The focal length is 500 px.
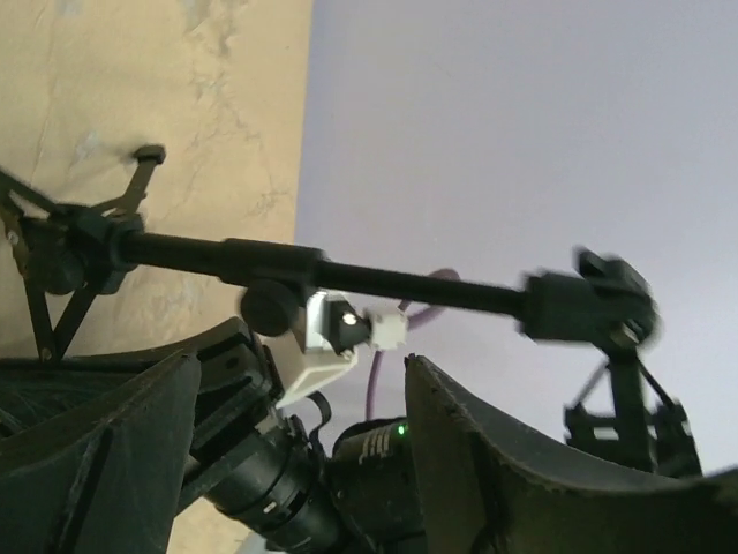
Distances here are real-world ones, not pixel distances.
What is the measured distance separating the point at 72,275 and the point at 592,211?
0.503 metres

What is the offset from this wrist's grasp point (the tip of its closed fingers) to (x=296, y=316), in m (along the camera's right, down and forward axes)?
(-0.005, -0.012, 0.024)

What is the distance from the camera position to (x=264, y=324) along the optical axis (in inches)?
6.74

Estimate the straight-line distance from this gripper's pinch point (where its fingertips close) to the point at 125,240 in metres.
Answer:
0.102

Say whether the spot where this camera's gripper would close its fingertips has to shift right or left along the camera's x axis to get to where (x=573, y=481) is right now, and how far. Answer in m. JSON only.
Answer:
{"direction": "right", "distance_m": 0.044}

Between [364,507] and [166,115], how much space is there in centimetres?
27.4

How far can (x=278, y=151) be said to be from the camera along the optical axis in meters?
0.504

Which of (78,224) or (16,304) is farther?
(16,304)

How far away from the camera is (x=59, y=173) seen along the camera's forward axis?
9.69 inches

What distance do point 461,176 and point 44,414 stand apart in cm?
46.7

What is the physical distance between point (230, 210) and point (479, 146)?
0.937 feet

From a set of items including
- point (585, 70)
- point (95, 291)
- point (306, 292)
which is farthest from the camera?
point (585, 70)

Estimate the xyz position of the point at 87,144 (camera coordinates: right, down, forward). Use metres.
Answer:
(-0.156, -0.073, 0.261)

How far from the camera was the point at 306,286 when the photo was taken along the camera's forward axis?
0.573 feet

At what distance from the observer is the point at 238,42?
0.398 metres

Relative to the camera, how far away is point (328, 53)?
0.565 metres

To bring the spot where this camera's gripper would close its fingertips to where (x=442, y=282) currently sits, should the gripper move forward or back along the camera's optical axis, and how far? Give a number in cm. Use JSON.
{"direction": "forward", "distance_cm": 2.9}

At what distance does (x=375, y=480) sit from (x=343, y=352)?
2.90 inches

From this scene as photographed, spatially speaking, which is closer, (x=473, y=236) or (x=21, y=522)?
(x=21, y=522)

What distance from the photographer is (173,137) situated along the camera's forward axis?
0.334 metres

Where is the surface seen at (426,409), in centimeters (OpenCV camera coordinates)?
(1.3, 3.2, 12.0)

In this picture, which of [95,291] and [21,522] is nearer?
[21,522]

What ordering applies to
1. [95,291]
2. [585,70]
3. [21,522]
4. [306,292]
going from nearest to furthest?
[21,522]
[306,292]
[95,291]
[585,70]

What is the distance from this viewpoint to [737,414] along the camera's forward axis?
547mm

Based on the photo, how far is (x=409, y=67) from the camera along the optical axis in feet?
1.813

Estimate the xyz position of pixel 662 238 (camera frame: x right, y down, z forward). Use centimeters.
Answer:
(30.0, -3.9, 53.1)

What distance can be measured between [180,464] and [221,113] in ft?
1.082
